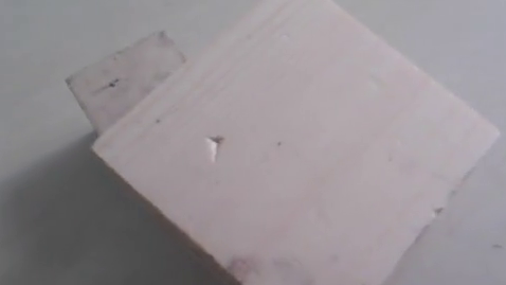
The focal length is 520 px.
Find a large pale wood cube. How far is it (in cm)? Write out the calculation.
Pixel: (300, 149)
Edges: (197, 57), (407, 248)
Span in the image = √((407 - 197)² + (248 - 57)²) = 284 px
Actual span ≈ 7.9 cm
Distance = focal length · actual span / span in the image = 520 · 7.9 / 284 = 14.5 cm
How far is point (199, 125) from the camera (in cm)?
14.1
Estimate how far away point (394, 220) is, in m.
0.140
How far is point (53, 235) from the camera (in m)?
0.203
